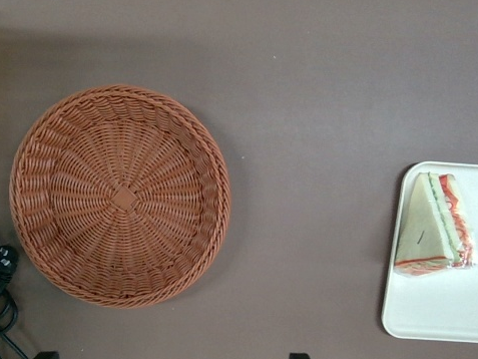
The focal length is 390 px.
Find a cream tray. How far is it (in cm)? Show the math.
Location: (473, 310)
Edge pixels: (451, 341), (462, 164)
Apparent size = √((462 − 451)² + (341 − 164)²) = 177 px
Physical size ≈ 26.8 cm
Depth = focal length × physical size / apparent size = 390 × 26.8 / 177 = 59.1 cm
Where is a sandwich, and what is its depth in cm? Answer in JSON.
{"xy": [434, 227], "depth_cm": 50.0}
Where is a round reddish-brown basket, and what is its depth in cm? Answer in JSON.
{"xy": [122, 196], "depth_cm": 54.9}
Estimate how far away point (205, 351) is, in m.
0.604
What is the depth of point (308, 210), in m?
0.564
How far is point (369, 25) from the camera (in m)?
0.521
